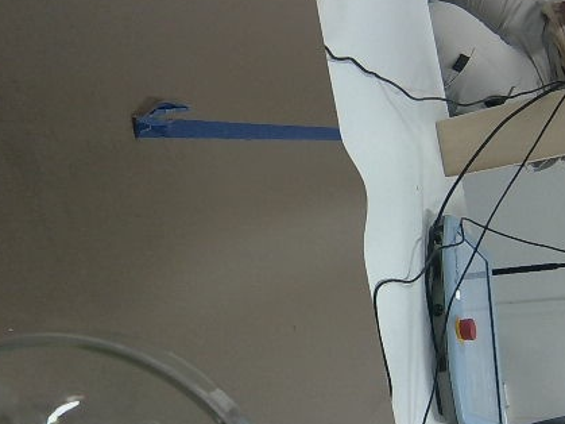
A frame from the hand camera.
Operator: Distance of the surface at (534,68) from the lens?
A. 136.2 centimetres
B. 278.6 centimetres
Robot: A
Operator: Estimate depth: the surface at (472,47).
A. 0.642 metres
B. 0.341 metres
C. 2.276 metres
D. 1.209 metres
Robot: D
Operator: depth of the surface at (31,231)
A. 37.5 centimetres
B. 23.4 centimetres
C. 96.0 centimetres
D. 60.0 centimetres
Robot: B
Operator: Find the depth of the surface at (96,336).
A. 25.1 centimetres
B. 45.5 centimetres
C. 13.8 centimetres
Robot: A
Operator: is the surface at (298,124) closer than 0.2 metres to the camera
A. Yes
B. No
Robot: B
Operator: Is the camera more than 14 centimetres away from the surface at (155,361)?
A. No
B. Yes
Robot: B
